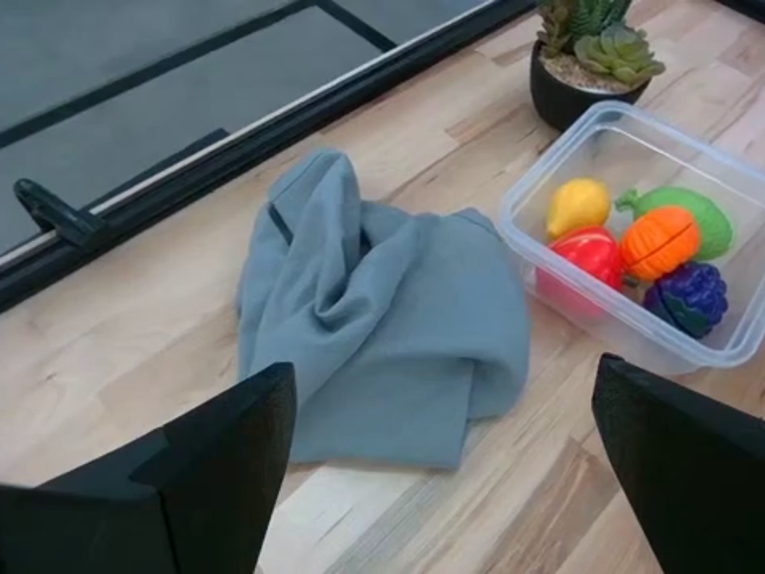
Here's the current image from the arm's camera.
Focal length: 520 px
The approach-axis offset between the TCP and the grey cloth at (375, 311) is 6.5 in.
Relative to the end effector, the grey cloth falls on the left.
